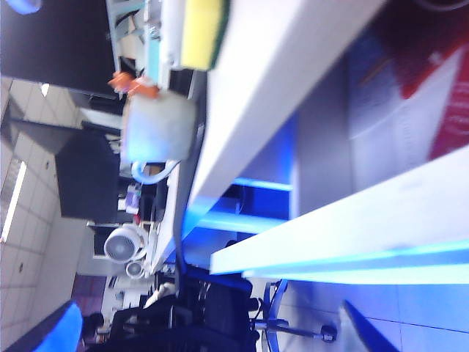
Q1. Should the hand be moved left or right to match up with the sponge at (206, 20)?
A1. That's left.

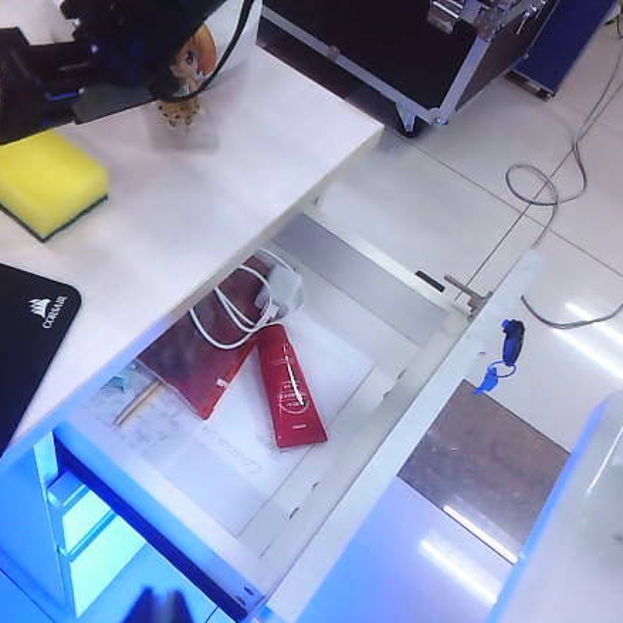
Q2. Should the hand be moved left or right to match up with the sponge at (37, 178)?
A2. That's left.

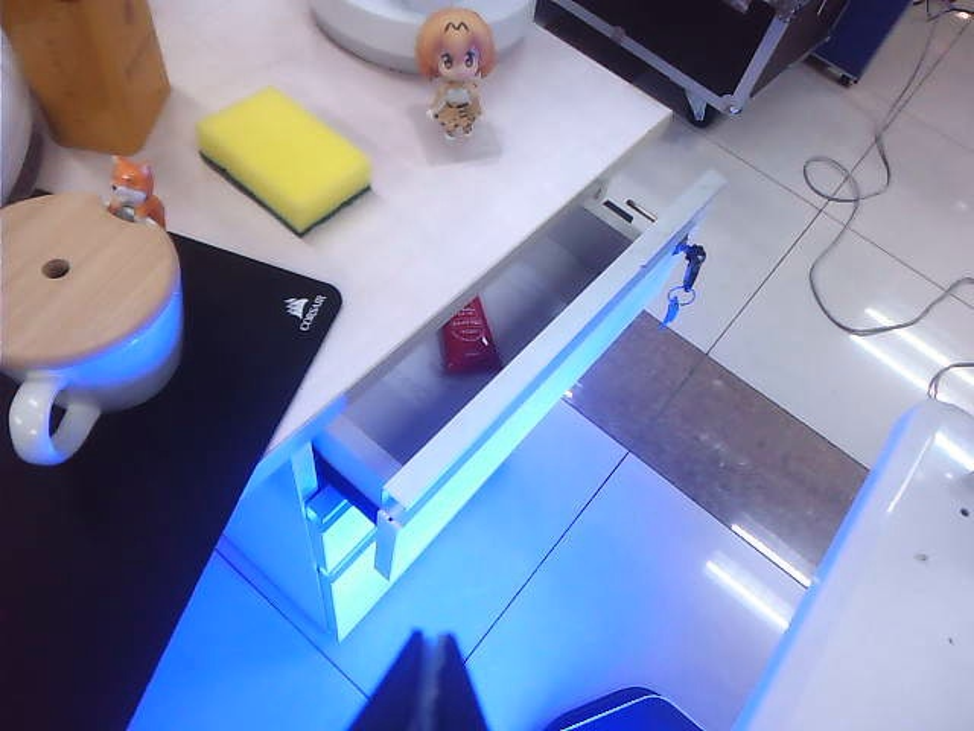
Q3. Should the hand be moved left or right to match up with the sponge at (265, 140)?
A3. That's left.

